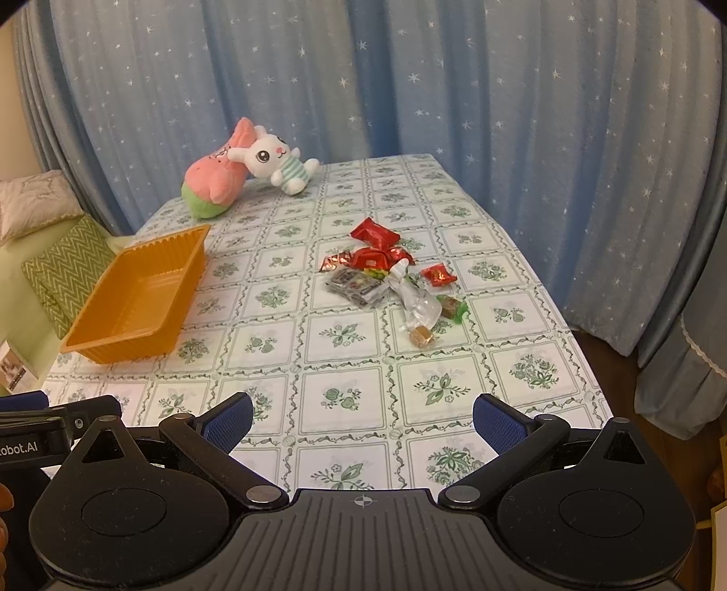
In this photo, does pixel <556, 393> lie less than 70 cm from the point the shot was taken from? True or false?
true

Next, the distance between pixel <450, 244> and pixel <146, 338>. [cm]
45.6 cm

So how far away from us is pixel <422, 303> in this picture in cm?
38.8 cm

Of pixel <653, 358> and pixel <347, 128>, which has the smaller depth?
pixel <347, 128>

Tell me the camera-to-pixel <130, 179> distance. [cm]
113.7 cm

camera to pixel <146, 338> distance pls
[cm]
36.6 cm

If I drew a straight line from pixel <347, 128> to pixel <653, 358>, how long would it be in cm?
133.7 cm

